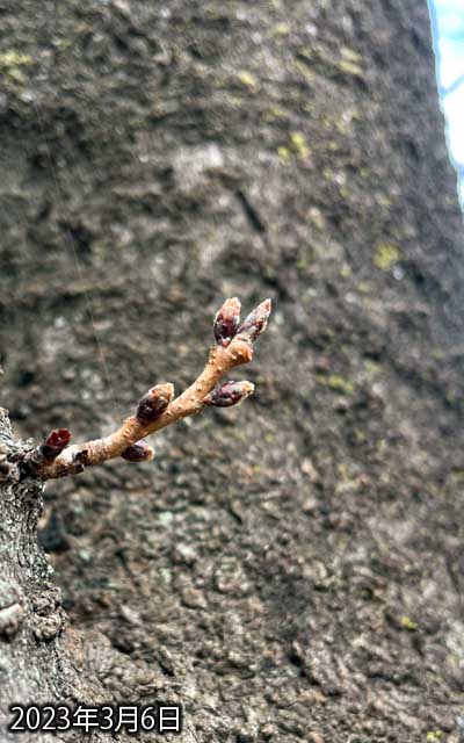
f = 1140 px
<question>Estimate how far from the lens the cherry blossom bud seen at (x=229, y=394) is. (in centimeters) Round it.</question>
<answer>15 cm</answer>
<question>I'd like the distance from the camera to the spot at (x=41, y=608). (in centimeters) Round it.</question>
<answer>16 cm</answer>
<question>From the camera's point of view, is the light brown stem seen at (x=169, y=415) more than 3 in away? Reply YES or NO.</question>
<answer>YES</answer>
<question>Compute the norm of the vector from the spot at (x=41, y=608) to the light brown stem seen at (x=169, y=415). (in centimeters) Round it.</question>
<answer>3 cm</answer>
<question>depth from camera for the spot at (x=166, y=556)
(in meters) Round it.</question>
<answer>0.20 m</answer>
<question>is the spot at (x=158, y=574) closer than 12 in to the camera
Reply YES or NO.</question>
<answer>YES</answer>
